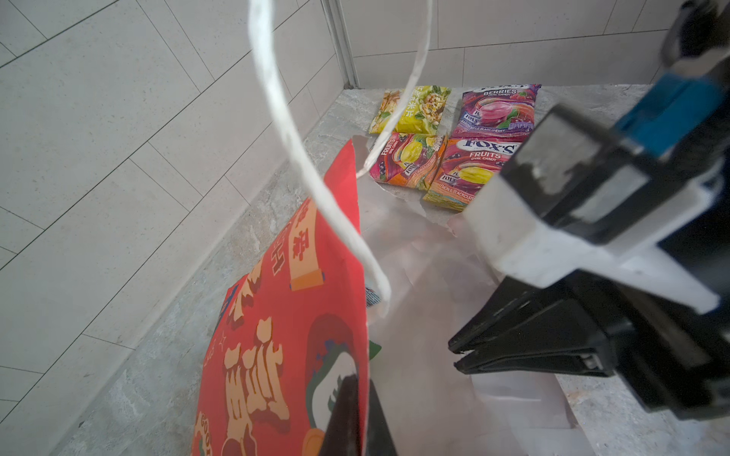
the bag seen at <284, 316> distance from lens (inches) ... 5.0
more remote of pixel <173, 379> and pixel <501, 175> ... pixel <173, 379>
farther object (pixel <512, 27> | pixel <189, 132>) ... pixel <512, 27>
camera-nearest of pixel <90, 298> and pixel <609, 146> ... pixel <609, 146>
camera-to-pixel <131, 227> distance (inches) ... 17.1
